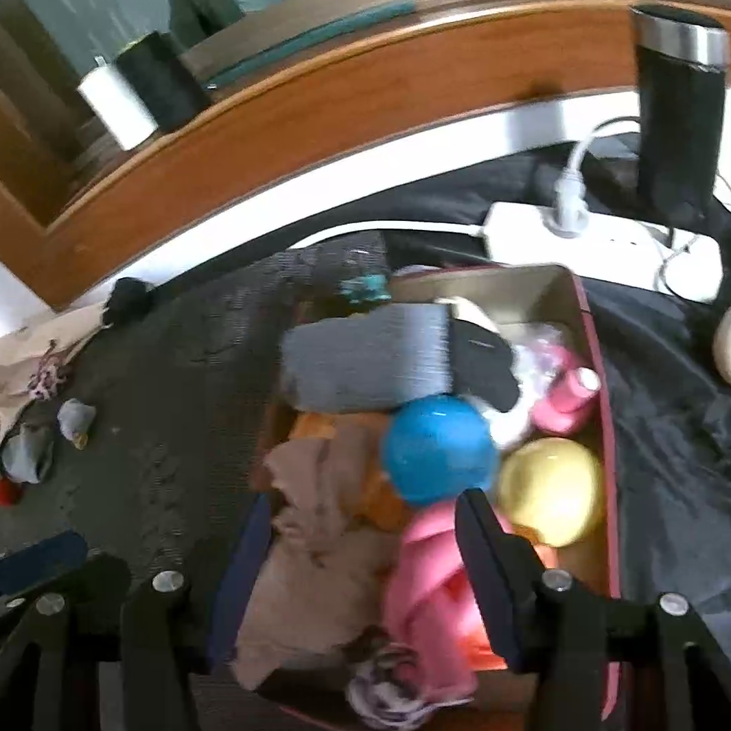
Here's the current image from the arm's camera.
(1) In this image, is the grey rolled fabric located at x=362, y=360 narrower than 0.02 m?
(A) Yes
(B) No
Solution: B
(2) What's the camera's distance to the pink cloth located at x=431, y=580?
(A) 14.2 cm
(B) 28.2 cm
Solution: A
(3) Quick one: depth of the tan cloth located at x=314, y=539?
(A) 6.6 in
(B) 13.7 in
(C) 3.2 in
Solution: A
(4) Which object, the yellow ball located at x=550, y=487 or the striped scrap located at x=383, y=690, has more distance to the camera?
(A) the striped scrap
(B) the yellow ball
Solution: B
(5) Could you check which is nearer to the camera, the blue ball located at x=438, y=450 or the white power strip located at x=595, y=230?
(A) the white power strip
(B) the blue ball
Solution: B
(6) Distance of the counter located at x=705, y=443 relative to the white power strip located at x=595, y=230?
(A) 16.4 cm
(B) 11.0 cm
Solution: A
